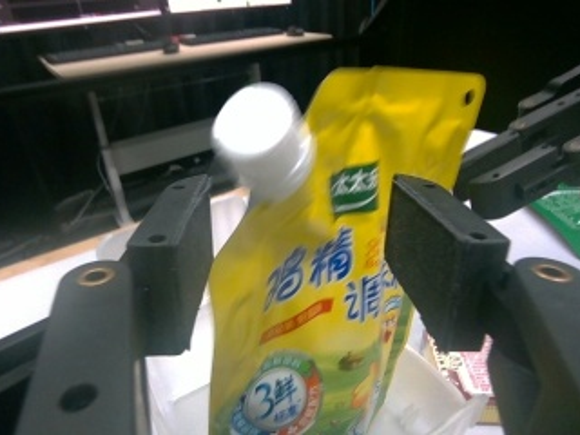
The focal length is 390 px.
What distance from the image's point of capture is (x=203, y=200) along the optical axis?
0.099 m

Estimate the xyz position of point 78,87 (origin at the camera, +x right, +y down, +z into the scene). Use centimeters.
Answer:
(-54.3, -33.3, 98.6)

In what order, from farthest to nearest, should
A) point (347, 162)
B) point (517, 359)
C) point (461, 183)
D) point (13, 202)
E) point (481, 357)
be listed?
point (13, 202) > point (481, 357) > point (461, 183) > point (347, 162) > point (517, 359)

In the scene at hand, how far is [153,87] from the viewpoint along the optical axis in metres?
1.958

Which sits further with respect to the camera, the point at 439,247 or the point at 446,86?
the point at 446,86

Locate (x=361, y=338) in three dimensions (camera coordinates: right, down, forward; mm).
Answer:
(29, 50, 164)

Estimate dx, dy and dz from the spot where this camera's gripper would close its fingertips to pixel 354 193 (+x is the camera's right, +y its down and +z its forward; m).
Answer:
(0.023, -0.005, 0.040)

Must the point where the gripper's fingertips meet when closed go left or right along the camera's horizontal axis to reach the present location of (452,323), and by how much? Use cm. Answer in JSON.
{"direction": "right", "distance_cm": 3.3}

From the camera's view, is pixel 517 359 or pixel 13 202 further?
pixel 13 202

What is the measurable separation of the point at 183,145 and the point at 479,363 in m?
1.823

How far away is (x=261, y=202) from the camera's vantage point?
141 mm

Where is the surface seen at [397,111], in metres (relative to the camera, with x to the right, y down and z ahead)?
(0.040, -0.039, 0.148)

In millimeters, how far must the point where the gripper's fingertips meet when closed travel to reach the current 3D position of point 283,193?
31

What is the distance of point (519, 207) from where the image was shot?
0.628 ft

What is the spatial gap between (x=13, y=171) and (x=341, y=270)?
172.2cm

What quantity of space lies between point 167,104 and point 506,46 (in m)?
1.552

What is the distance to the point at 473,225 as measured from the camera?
3.29 inches

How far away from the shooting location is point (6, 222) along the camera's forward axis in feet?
5.231

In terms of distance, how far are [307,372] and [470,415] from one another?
76 mm

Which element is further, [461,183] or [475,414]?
[461,183]

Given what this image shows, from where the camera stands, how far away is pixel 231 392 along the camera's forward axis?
0.517 feet

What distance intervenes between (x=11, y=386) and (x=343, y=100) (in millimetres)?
124

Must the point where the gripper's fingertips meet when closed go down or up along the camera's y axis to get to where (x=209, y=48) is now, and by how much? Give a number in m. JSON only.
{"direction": "up", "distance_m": 0.610}

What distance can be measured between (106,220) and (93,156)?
0.329 m

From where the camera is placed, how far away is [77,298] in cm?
6.6

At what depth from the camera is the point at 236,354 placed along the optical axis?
0.154 meters

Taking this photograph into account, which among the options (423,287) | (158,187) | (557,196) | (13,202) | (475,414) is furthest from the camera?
(158,187)
